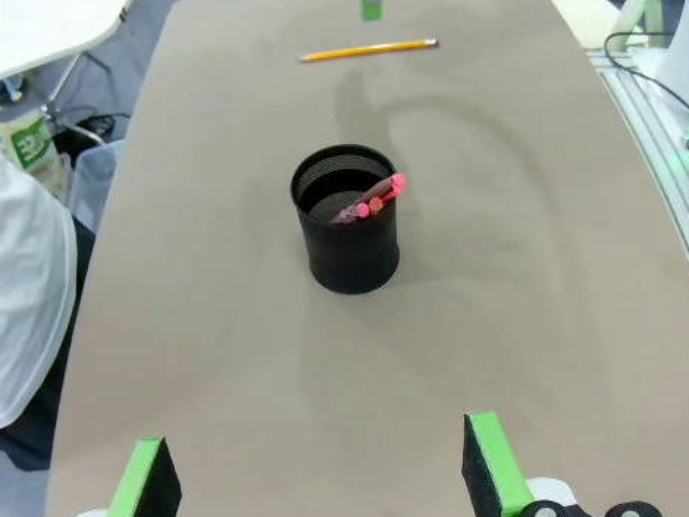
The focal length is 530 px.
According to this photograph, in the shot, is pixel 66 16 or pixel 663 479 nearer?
pixel 663 479

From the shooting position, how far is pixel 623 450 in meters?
0.361

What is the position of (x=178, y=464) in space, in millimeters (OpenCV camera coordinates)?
(-132, 165, 390)

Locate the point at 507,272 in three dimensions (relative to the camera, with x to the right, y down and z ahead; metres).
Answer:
(0.145, 0.011, 0.460)

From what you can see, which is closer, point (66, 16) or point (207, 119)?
point (207, 119)

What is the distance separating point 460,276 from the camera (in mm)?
462

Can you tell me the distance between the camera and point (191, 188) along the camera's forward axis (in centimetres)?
55.4

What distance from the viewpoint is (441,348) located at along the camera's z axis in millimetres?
427

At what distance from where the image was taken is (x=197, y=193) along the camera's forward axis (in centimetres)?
54.9

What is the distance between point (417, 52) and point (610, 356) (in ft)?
1.451

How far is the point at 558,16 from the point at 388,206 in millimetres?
512

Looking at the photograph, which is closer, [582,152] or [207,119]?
[582,152]

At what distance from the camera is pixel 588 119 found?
1.834ft

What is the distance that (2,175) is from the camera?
0.543m

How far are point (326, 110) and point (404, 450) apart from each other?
38.7 cm

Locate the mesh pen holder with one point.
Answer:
[347,218]

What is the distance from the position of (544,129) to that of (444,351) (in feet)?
0.951

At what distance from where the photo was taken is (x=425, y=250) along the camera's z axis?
1.579 feet
